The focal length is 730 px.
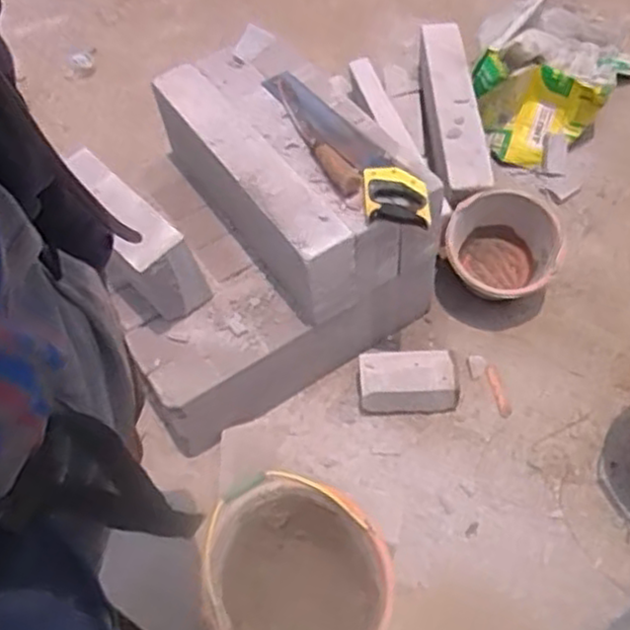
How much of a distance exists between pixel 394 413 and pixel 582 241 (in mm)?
647

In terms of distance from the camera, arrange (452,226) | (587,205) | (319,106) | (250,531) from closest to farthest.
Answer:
(250,531) → (319,106) → (452,226) → (587,205)

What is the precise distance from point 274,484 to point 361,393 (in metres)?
0.319

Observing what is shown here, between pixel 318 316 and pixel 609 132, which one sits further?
pixel 609 132

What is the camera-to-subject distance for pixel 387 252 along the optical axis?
4.396 feet

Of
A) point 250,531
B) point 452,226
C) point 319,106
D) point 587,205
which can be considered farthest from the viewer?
point 587,205

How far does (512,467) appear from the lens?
142.4 centimetres

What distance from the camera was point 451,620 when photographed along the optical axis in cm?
127.5

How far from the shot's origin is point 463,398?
150.5 cm

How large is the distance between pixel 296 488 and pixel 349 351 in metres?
0.373

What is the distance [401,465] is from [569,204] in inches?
30.89

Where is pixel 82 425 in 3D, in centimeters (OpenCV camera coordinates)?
(-15.6, 7.4, 50.4)

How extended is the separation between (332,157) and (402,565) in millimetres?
750

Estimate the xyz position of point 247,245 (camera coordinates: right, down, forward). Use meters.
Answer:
(-0.137, -0.143, 1.498)

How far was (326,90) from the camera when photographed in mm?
1482

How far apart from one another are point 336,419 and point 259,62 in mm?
764

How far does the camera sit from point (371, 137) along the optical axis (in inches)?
54.06

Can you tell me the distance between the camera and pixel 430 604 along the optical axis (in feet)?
4.237

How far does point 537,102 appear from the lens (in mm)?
1833

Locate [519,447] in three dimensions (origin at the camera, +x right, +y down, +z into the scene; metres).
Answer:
(0.407, 0.263, 1.441)

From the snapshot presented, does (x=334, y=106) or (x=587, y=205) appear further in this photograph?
(x=587, y=205)

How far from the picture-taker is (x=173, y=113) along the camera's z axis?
1475 millimetres

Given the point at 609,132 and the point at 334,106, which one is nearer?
the point at 334,106
